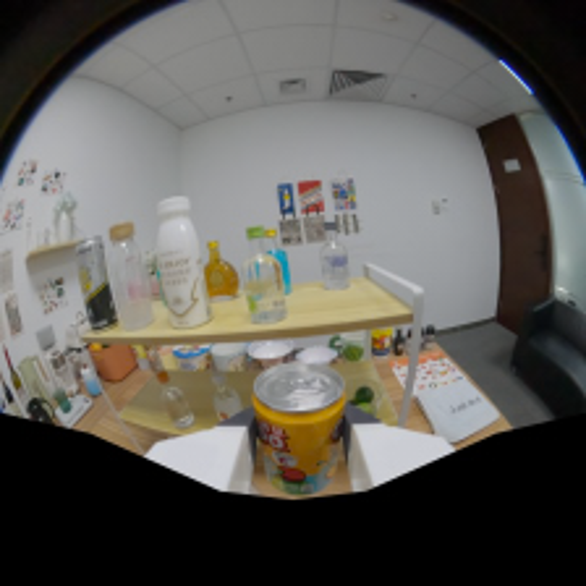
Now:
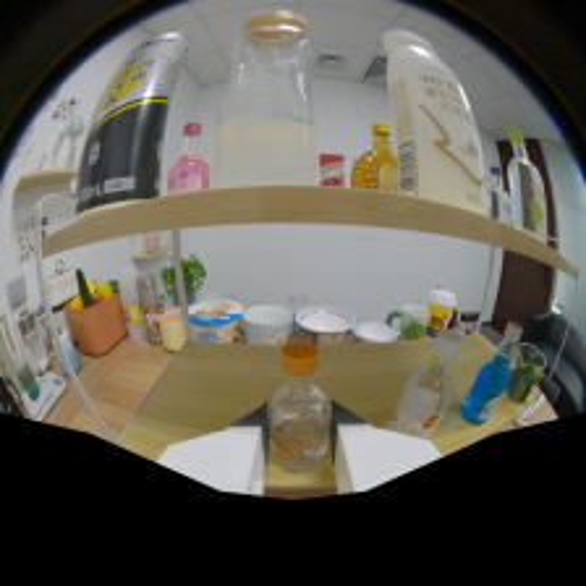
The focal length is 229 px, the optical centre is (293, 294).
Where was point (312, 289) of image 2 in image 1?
hidden
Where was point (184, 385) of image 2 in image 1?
[152, 391]
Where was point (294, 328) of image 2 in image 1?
[246, 357]
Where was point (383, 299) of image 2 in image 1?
hidden
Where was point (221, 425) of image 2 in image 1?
[161, 408]
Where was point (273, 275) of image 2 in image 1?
hidden
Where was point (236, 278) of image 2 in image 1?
hidden
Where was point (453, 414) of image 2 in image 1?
hidden
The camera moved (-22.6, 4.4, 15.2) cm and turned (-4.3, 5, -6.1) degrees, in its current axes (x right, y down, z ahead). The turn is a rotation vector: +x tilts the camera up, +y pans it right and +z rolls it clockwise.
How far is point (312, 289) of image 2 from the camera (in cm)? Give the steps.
In image 1: hidden, so can't triangulate
Depth ≈ 201.9 cm
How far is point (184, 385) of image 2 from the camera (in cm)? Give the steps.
In image 1: (152, 391)
Lens distortion: too large to triangulate
Depth ≈ 20.9 cm
